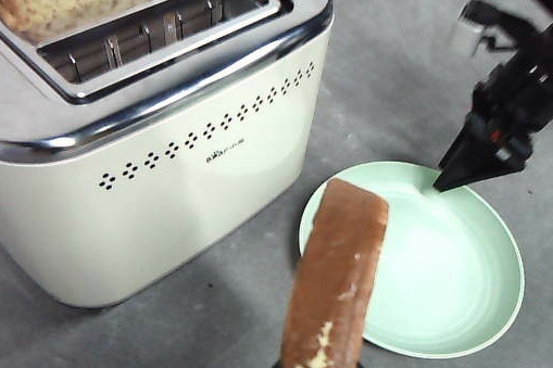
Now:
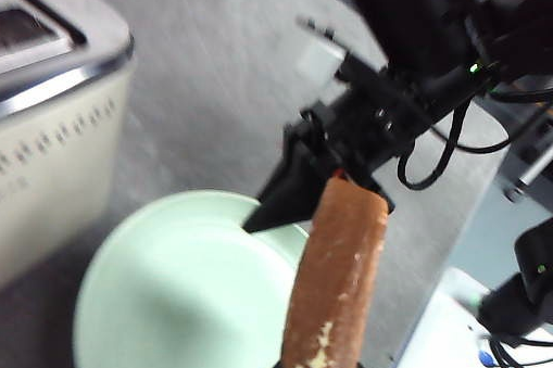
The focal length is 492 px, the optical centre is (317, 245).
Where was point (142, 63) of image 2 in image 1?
[331, 33]
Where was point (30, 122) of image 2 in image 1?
[248, 84]
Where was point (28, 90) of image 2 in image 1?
[247, 55]
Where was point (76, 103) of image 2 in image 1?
[284, 66]
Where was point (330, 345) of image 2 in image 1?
moved
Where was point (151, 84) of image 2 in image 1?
[339, 52]
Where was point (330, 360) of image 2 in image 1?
moved
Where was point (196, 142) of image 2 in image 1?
[380, 106]
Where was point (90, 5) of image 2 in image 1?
out of view
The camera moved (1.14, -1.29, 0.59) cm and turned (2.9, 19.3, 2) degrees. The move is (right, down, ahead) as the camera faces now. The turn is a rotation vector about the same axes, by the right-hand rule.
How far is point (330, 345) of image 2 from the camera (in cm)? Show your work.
Match in image 1: it moved, so can't triangulate
Depth ≈ 9.1 cm
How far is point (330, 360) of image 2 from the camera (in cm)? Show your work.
Match in image 1: it moved, so can't triangulate
Depth ≈ 9.1 cm
